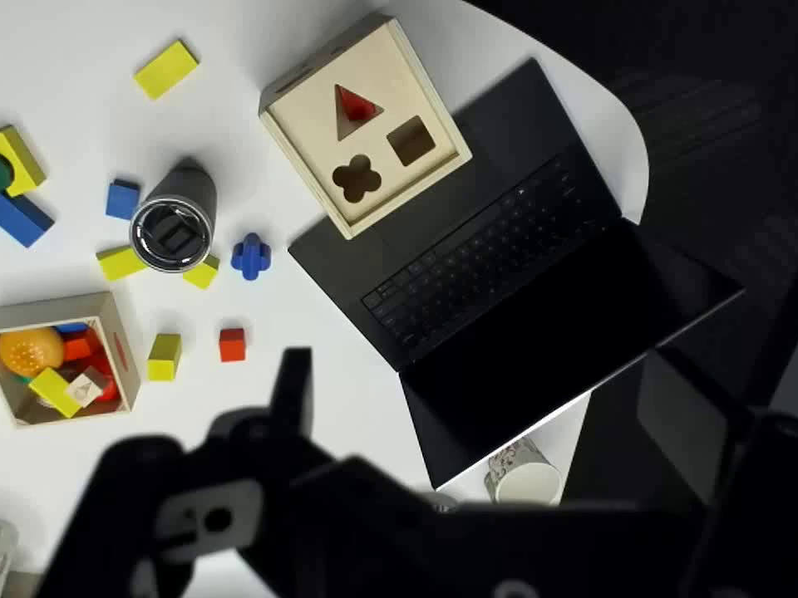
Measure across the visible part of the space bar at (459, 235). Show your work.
True size ~ 8.9 cm
Opposite edges: (437, 252), (499, 207)
Apparent size = sqrt((499 - 437)**2 + (252 - 207)**2) = 77 px
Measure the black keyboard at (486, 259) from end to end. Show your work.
True size ~ 28.7 cm
Opposite edges: (388, 330), (582, 191)
Apparent size = sqrt((582 - 388)**2 + (330 - 191)**2) = 239 px
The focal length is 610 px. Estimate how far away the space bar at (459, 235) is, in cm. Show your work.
Distance = focal length * true size / apparent size = 610 * 8.9 / 77 = 70.5 cm
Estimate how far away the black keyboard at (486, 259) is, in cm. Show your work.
Distance = focal length * true size / apparent size = 610 * 28.7 / 239 = 73.3 cm
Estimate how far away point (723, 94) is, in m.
1.586
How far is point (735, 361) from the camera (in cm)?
197.6
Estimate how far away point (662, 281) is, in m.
0.619
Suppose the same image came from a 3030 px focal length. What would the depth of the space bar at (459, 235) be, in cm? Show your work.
Distance = focal length * true size / apparent size = 3030 * 8.9 / 77 = 350.2 cm
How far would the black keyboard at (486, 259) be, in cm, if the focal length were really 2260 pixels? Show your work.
Distance = focal length * true size / apparent size = 2260 * 28.7 / 239 = 271.4 cm
